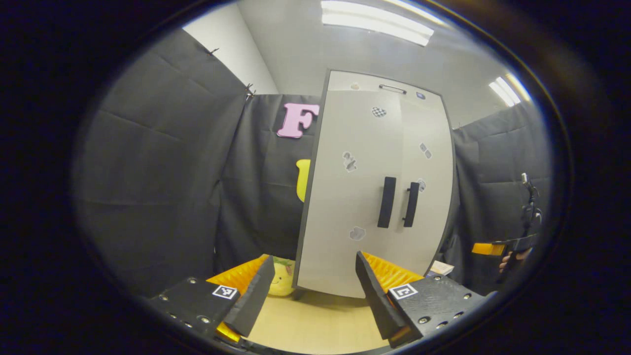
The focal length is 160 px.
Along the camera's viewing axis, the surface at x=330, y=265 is 0.50 m out.
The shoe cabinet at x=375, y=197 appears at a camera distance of 0.49 m.
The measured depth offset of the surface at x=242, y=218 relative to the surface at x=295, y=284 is 0.56 m.
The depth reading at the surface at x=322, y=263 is 0.50 m.
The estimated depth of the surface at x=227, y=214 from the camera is 1.02 m.
